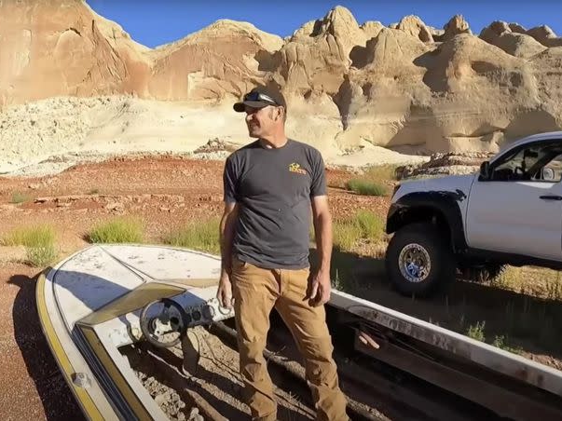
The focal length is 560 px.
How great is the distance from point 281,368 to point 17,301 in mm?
3803

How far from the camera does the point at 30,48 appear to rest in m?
52.6

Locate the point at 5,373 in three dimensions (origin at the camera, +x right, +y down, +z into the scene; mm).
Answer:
(-2355, 1397, 4691)

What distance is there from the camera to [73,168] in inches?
1037

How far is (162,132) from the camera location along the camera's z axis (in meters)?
45.6

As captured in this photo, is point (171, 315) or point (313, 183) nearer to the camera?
point (313, 183)

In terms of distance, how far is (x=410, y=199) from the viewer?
22.0ft

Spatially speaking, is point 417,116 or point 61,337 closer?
point 61,337

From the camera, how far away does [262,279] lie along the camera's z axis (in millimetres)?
3113

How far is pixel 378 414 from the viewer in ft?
12.8

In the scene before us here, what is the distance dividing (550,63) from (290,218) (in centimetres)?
4282

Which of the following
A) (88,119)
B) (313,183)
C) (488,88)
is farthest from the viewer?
(88,119)

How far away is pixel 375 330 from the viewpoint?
4261 millimetres

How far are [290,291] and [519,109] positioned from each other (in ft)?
132

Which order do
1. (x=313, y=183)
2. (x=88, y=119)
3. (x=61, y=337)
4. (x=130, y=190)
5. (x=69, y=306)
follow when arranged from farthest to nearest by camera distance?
(x=88, y=119), (x=130, y=190), (x=69, y=306), (x=61, y=337), (x=313, y=183)

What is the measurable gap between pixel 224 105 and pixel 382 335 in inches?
1899

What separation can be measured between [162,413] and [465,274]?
5557mm

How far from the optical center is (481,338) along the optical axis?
17.4 ft

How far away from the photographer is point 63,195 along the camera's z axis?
18.7m

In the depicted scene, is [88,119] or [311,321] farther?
[88,119]

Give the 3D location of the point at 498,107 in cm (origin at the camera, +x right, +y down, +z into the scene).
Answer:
(1510, -717, 3942)

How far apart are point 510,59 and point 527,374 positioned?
42.4 m

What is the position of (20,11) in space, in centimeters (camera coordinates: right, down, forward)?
(-2529, -1928, 5329)
